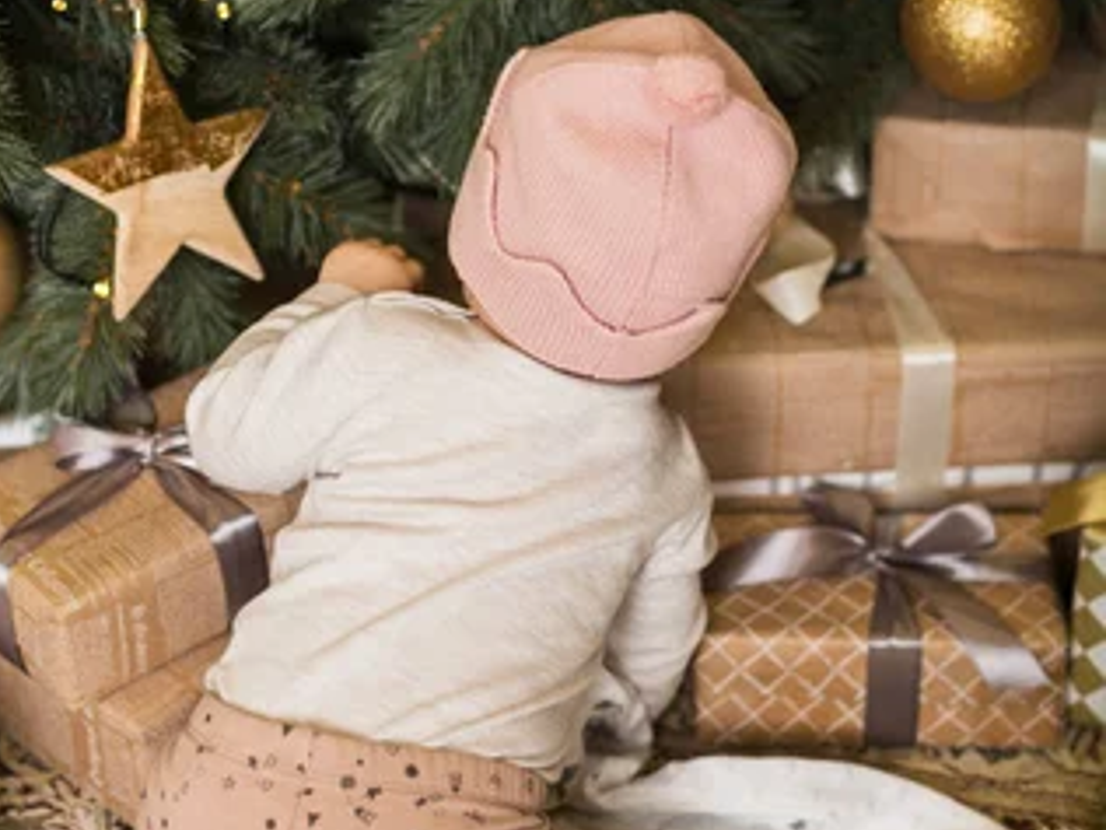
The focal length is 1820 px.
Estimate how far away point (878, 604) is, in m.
1.553
